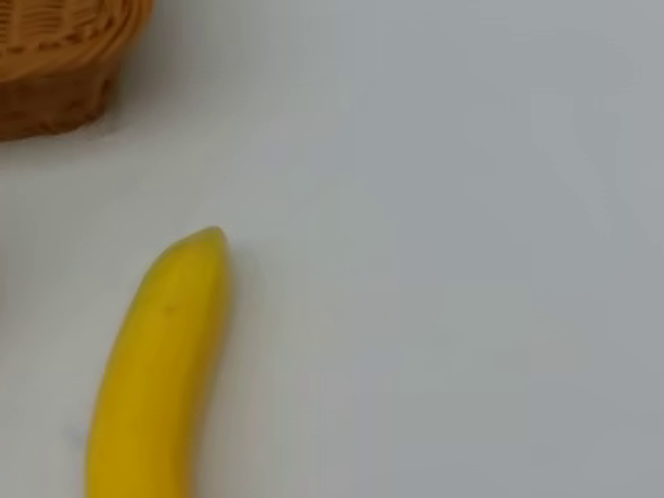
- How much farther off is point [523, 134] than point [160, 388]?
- 9.5 cm
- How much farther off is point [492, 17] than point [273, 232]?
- 7.4 cm
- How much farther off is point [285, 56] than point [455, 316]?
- 10.2 cm
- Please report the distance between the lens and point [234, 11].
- 57.9 cm
